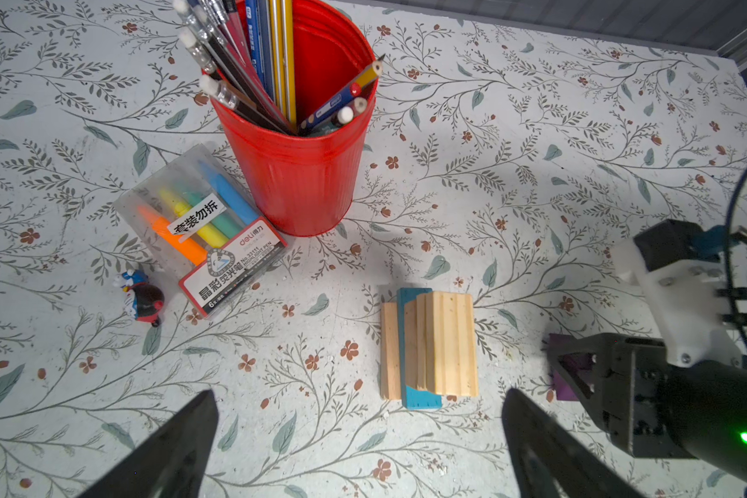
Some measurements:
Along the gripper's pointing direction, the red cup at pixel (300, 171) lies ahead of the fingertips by 12.4 centimetres.
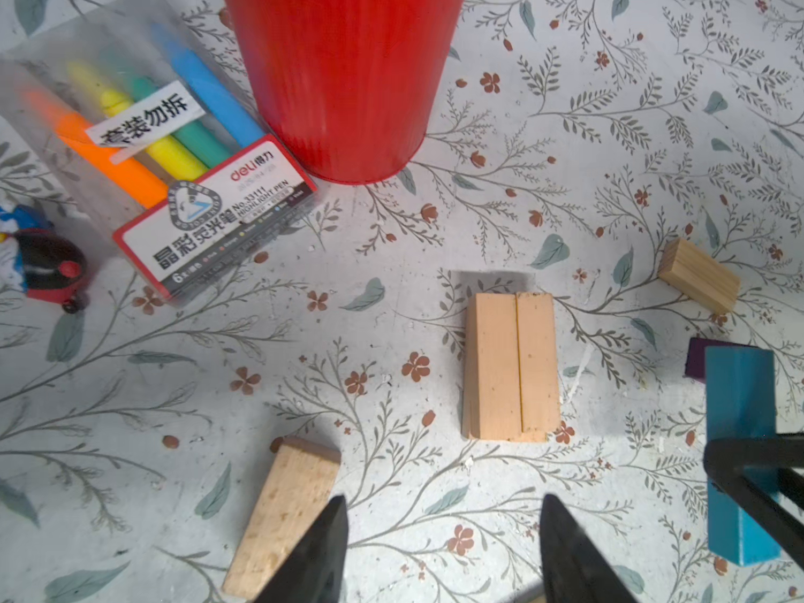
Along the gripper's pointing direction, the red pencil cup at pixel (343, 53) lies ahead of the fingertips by 10.2 centimetres.
